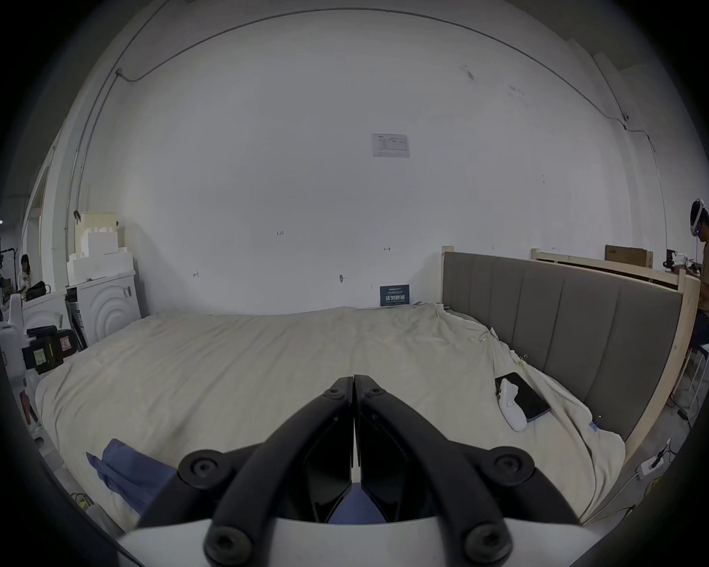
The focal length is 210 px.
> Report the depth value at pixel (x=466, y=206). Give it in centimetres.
117.6 centimetres
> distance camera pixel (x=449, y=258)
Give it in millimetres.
1058 millimetres
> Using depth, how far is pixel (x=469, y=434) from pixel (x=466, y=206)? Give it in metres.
1.255 metres
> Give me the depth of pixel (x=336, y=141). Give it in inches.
42.9 inches
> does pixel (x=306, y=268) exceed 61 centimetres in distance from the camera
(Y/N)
Y
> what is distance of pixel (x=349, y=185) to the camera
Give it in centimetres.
114.3 centimetres
